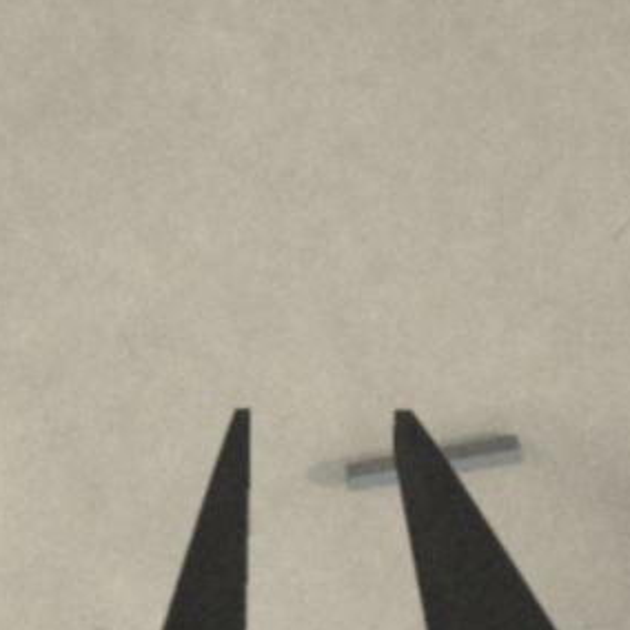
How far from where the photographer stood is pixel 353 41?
0.639ft

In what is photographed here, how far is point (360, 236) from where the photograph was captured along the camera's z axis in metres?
0.212

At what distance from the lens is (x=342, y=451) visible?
0.768 feet

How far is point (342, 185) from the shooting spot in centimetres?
20.7

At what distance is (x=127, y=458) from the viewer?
23.2 cm

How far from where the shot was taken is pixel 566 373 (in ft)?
0.749

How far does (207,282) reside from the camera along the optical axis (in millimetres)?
215

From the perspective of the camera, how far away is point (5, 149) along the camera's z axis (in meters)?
0.200
